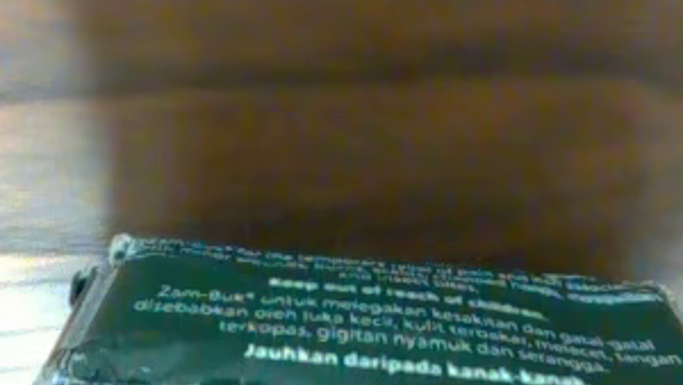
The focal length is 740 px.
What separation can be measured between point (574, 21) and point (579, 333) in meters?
0.031

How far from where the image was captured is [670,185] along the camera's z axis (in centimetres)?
8.2

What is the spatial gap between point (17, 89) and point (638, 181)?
7.0 cm

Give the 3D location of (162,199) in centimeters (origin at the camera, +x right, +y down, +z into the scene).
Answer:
(-2.1, 0.1, 8.7)

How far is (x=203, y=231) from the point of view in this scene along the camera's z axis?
0.292ft

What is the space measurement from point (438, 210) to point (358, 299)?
0.018 metres

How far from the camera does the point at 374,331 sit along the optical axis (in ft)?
0.225

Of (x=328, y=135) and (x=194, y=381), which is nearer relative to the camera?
(x=194, y=381)

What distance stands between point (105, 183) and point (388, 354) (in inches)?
1.61

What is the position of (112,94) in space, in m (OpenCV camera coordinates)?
(-0.025, -0.011, 0.081)

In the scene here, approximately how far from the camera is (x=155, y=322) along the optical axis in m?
0.067

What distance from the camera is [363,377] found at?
0.063 m

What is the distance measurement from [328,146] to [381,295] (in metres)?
0.018

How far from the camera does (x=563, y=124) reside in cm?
8.0

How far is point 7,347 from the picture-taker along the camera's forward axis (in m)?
0.099

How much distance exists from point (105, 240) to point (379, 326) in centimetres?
3.9

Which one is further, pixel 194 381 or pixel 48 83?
pixel 48 83

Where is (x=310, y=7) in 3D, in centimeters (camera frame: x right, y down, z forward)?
(-0.3, -1.9, 7.6)

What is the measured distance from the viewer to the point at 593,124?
0.080 meters

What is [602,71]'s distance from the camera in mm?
77

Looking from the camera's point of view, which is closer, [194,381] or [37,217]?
[194,381]
